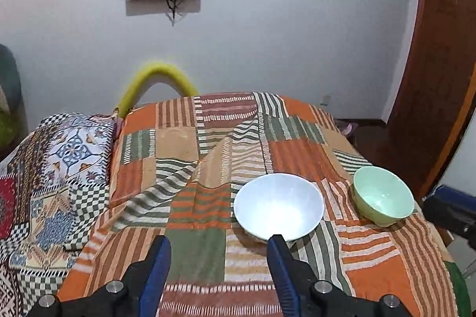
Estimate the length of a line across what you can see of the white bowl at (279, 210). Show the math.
True span ≈ 14.6 cm
Edges: (233, 205), (324, 208)
Apparent span = √((324 - 233)² + (208 - 205)²) = 91 px
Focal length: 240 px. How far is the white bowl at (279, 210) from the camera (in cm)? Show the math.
Depth = focal length · true span / apparent span = 240 · 14.6 / 91 = 38.5 cm
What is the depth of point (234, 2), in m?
1.093
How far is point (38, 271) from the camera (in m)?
0.387
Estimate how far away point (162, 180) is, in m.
0.503
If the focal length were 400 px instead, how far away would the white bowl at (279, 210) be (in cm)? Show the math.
Depth = focal length · true span / apparent span = 400 · 14.6 / 91 = 64.2 cm
